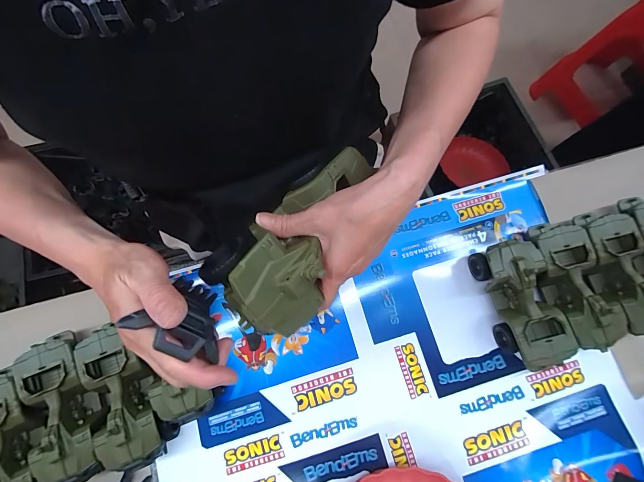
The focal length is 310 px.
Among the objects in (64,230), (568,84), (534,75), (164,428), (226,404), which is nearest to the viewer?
(64,230)

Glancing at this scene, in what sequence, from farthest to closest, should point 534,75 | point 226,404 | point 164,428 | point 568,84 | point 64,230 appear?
point 534,75 → point 568,84 → point 226,404 → point 164,428 → point 64,230

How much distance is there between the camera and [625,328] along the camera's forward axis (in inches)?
17.35

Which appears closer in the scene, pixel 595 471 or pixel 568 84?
pixel 595 471

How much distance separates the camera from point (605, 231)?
476mm

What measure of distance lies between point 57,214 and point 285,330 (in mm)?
209

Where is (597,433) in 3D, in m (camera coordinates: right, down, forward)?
(0.406, 0.283, 0.462)

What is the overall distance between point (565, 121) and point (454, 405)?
1357 mm

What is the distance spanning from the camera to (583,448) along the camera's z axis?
459 millimetres

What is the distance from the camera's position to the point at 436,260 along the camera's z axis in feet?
1.733

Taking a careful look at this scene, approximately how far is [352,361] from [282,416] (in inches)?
5.13

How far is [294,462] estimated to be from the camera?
45.2cm

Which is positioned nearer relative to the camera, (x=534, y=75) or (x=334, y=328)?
(x=334, y=328)

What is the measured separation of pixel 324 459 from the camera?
1.485ft

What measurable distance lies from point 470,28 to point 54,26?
0.289 meters

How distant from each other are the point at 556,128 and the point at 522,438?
133.5cm

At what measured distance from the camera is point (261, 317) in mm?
231

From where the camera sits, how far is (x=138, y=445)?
398mm

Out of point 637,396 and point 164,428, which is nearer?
point 164,428

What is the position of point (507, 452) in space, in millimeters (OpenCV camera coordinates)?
(270, 308, 457)

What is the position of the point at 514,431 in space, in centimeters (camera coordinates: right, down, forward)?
(28.5, 28.2, 46.4)

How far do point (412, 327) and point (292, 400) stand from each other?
21.6cm

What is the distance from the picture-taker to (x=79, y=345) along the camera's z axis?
423 millimetres
